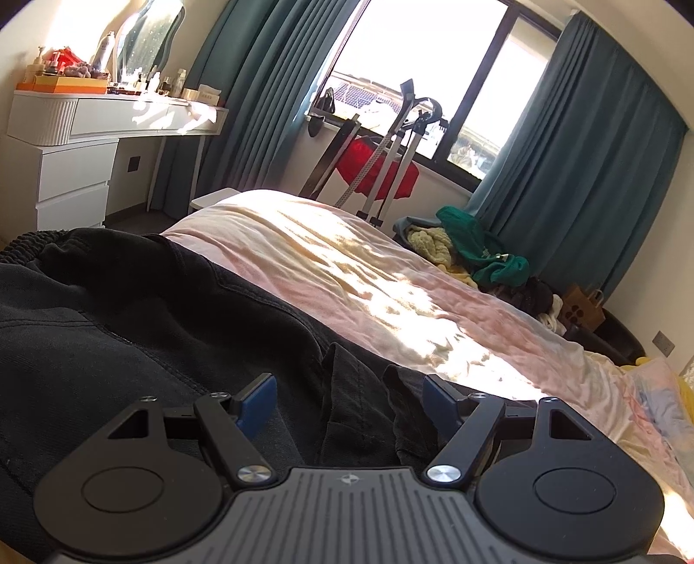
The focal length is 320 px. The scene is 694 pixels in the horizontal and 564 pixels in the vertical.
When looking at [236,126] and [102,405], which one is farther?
[236,126]

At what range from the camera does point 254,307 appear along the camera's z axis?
0.29 meters

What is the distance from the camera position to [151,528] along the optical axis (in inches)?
1.51

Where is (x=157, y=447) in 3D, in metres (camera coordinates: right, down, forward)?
(-0.047, 0.035, 0.063)

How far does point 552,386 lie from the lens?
0.58 metres

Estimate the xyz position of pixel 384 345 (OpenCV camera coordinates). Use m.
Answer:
(0.046, 0.059, 0.437)

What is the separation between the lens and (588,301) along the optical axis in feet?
5.24

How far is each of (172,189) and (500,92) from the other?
2.17 m

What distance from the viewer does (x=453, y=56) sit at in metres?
1.53

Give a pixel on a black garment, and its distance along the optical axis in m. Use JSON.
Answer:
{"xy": [143, 313], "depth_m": 0.243}

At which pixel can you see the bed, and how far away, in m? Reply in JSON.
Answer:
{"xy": [391, 278], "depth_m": 0.626}

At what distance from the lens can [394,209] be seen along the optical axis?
1.84m

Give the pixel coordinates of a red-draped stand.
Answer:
(378, 169)

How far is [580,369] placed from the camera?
712 millimetres

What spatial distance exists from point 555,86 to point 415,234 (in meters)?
1.31

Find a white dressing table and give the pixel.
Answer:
[87, 126]

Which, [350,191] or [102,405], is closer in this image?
[102,405]

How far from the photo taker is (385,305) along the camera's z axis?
21.13 inches

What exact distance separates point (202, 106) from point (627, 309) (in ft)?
9.29

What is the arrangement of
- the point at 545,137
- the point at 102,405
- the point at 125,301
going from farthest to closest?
the point at 545,137, the point at 125,301, the point at 102,405

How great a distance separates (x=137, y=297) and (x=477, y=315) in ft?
2.13
